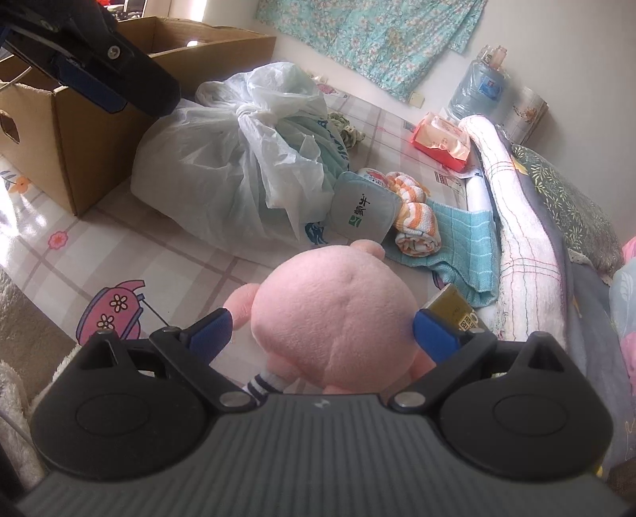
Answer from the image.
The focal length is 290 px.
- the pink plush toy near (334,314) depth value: 4.7 in
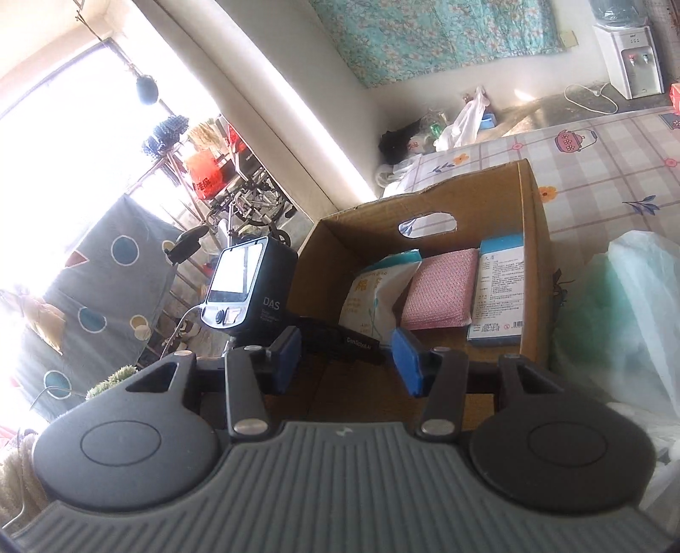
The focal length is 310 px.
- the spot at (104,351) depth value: 62.9 in
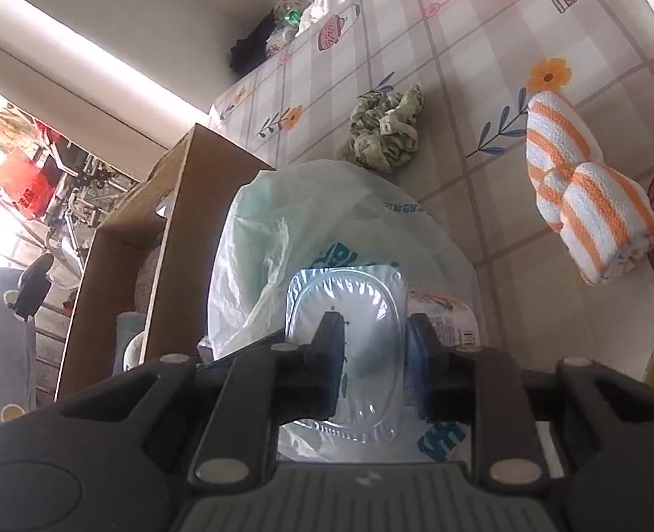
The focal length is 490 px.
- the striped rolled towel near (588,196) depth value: 8.1 in
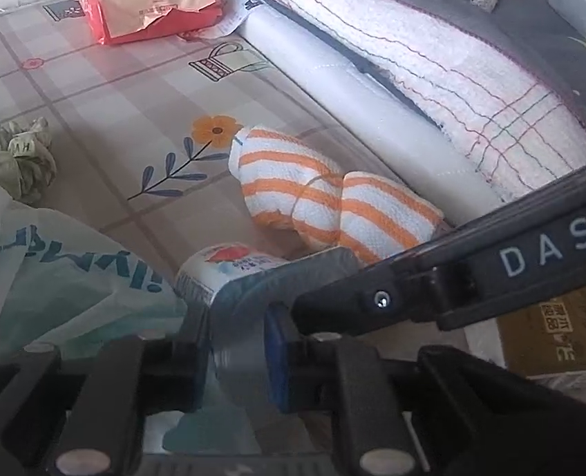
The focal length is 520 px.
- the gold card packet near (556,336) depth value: 8.4 in
